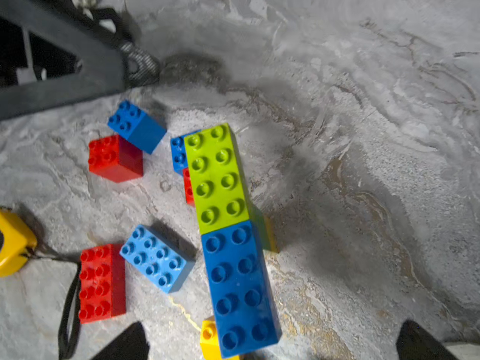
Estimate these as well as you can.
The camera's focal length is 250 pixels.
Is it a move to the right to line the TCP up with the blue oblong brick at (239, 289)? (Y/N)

N

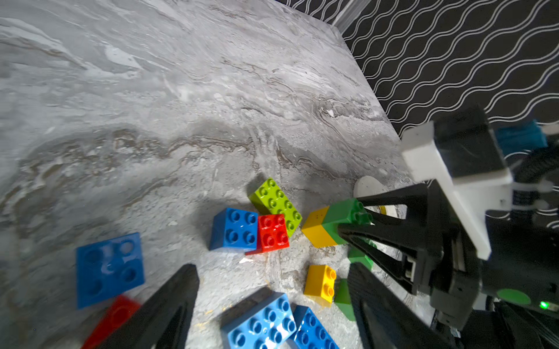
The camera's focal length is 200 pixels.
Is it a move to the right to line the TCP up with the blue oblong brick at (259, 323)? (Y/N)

N

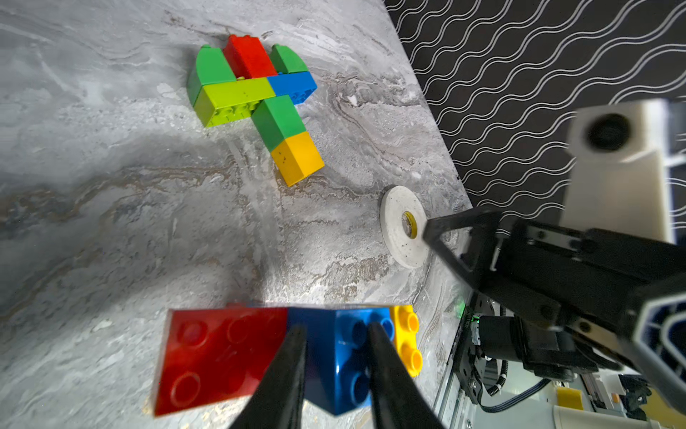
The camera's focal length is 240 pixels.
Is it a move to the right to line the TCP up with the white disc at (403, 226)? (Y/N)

Y

